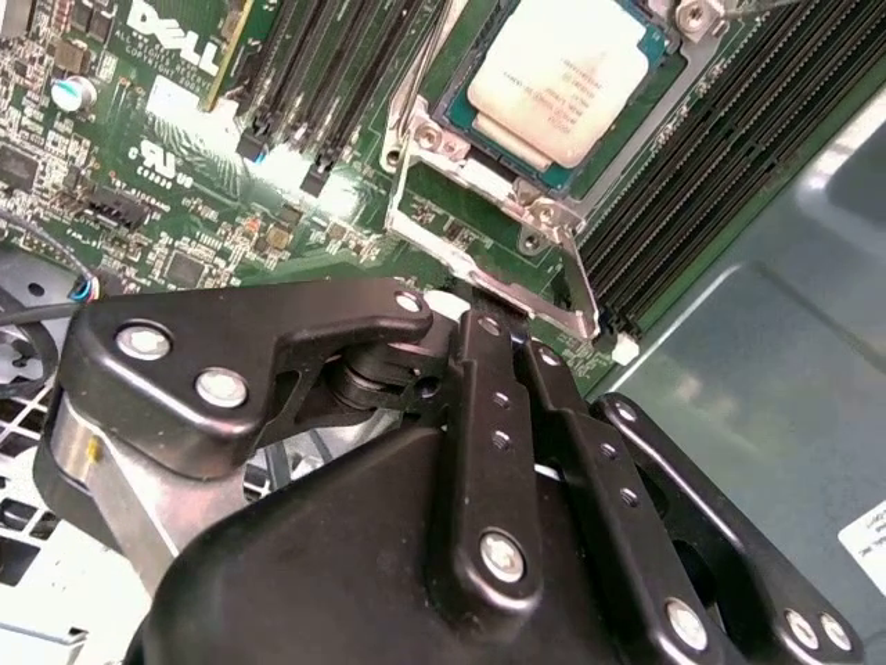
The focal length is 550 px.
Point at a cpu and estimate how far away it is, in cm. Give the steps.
Pixel: (568, 76)
Opposite edges: (497, 33), (619, 114)
Span in the image = sqrt((619 - 497)^2 + (114 - 33)^2) = 146 px
Physical span ≈ 4.4 cm
Depth = focal length * physical span / span in the image = 550 * 4.4 / 146 = 16.6 cm
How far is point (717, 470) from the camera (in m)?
0.17
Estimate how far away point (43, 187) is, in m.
0.18
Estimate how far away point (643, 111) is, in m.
0.17
